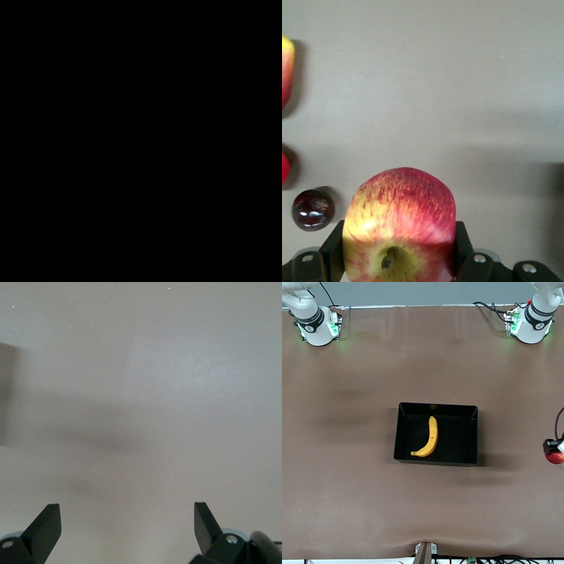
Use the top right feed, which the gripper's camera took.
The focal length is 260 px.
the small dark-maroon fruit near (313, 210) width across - 5.8 cm
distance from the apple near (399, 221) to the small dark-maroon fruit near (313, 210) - 28.6 cm
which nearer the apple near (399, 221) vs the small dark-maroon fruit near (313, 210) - the apple
